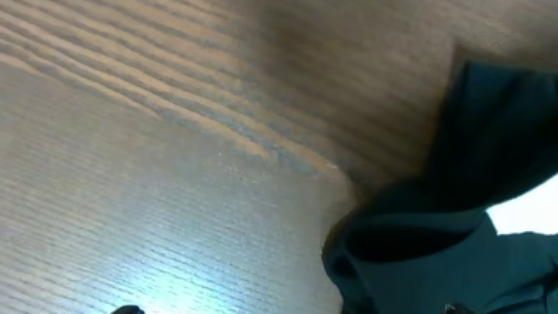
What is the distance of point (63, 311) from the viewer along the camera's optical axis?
288mm

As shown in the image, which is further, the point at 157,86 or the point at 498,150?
the point at 157,86

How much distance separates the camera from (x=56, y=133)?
0.960ft

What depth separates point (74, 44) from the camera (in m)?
0.30

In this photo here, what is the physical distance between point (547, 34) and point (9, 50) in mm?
356

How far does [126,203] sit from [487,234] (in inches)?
8.30

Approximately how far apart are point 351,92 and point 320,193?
0.07 meters

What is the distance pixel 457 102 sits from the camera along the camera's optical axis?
308 mm

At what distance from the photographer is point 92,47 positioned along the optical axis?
0.30 metres

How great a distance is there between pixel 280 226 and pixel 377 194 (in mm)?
67

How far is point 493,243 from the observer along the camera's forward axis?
230 millimetres

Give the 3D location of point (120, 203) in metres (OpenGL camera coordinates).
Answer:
(-0.099, -0.029, -0.293)

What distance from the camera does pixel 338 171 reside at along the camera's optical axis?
0.30 m

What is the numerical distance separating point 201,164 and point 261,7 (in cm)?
10.9

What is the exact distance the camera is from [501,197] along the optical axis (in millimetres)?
225

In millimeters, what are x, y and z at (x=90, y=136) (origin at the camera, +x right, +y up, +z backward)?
(-117, 13, -294)

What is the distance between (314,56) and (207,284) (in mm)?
163

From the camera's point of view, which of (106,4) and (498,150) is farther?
(106,4)

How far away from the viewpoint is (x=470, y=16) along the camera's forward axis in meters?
0.31

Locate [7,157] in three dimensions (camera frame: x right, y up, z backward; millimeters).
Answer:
(-167, -1, -290)
